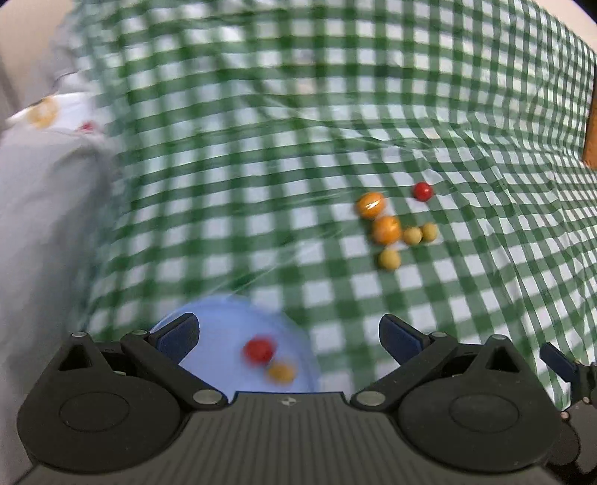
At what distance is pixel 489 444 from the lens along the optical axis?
0.112 ft

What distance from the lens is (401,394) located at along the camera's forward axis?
59 millimetres

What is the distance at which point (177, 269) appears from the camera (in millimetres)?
329

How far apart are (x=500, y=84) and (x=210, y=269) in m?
0.726

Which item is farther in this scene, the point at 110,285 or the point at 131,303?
the point at 110,285

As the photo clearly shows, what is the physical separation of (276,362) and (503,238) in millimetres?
395

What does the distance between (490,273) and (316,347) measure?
10.79 inches

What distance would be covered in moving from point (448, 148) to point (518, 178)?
0.191 m

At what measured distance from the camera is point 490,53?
1.235 feet

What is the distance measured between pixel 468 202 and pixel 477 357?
41.8 centimetres

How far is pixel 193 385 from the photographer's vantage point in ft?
0.209

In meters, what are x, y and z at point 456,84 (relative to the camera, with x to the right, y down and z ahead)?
(0.354, -0.351, 0.441)

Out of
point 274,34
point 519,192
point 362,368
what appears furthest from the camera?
point 519,192

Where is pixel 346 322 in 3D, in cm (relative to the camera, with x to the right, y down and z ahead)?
(6.3, 8.4, 30.4)

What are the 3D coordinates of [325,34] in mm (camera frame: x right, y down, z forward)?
(60, -376, 379)

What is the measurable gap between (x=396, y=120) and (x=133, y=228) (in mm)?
514

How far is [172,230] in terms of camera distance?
1.208 feet

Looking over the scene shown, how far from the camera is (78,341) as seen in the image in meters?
0.073

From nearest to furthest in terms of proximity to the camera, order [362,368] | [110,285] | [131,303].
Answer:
[362,368] → [131,303] → [110,285]

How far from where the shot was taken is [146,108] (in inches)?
15.93

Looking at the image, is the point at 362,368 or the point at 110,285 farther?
the point at 110,285

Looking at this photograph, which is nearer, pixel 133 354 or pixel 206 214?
pixel 133 354

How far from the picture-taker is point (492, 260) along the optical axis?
0.337 m
